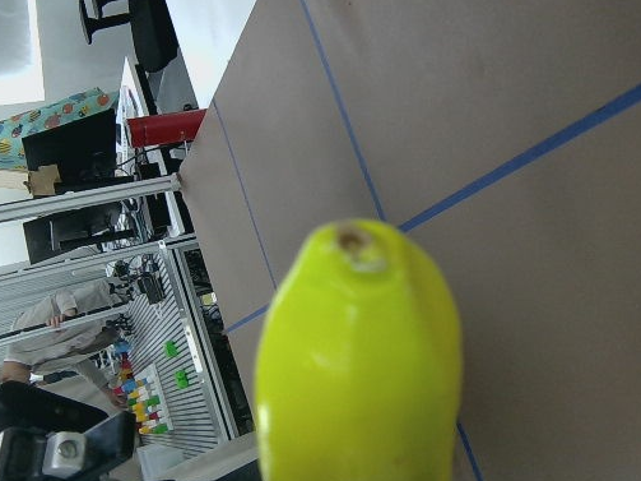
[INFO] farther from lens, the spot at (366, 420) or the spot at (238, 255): The spot at (238, 255)
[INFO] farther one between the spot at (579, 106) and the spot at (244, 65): The spot at (244, 65)
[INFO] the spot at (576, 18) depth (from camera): 410mm
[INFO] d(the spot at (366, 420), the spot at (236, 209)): 1051mm
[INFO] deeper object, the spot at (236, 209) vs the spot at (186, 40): The spot at (186, 40)
